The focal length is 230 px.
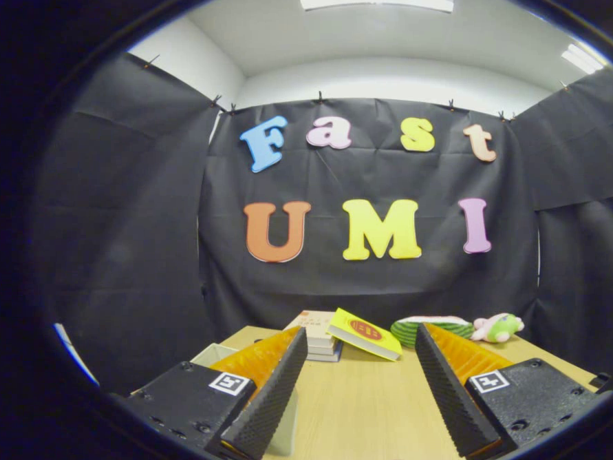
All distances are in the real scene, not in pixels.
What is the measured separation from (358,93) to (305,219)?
97.2cm

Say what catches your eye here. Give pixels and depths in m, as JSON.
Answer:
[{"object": "yellow book", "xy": [364, 334], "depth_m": 0.631}, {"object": "light wooden table", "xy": [360, 406], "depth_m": 0.354}]

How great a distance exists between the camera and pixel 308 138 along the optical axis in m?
1.114

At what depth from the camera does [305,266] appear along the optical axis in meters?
1.013

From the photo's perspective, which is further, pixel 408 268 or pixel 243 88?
pixel 243 88

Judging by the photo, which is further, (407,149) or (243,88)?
(243,88)

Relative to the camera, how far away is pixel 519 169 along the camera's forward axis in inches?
31.40

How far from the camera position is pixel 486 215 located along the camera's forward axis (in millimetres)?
835

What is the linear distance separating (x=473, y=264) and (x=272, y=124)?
1377mm

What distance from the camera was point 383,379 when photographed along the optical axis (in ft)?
1.537

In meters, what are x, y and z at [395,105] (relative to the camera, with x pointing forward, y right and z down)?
(1.031, 0.451, -0.836)

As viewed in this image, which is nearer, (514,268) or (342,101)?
(514,268)

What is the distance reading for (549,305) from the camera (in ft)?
1.866

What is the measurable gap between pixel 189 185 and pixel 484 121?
5.663 ft

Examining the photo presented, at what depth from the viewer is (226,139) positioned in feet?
4.040

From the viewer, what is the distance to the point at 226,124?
125.5 cm

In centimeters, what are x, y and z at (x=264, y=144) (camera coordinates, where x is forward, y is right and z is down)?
(117.2, -25.7, -53.7)

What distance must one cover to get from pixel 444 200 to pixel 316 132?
76.9cm
